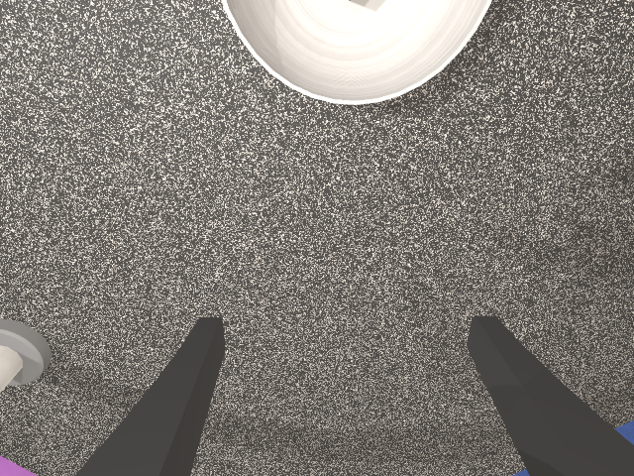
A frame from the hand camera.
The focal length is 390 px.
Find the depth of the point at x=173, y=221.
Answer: 418 mm
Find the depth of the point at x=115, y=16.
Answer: 333 mm
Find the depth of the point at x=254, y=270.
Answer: 446 mm
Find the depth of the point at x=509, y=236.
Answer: 434 mm
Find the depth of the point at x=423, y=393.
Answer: 539 mm
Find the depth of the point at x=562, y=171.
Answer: 402 mm
